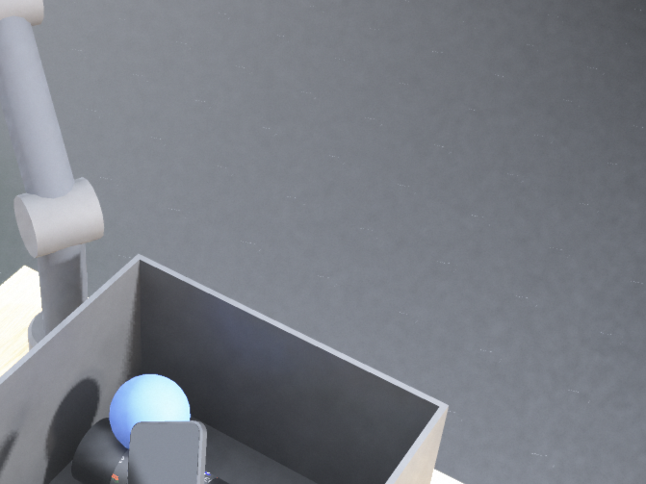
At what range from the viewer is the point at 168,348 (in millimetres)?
1103

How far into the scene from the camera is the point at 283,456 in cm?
110.3

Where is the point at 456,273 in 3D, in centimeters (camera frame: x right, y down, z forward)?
(27.9, 6.6, 256.2)

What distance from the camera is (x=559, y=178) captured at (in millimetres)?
2840

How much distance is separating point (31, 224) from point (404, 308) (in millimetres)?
1490

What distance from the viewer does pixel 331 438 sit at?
105.1cm

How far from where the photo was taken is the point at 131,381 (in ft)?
3.327

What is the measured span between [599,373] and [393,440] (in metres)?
1.455

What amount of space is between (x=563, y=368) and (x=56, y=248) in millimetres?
1511

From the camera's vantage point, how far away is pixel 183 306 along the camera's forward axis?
1058mm

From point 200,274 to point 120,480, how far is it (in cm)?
147.6

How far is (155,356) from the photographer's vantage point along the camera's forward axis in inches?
44.14

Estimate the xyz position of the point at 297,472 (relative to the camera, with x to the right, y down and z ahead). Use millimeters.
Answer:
(-23, 208, 1105)

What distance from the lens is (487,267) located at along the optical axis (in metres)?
2.584

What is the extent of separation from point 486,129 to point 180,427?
7.060ft

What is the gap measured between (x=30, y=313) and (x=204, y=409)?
8.94 inches

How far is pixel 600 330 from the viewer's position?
2472mm

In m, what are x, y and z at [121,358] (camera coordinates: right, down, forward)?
(-0.180, 0.104, 1.100)
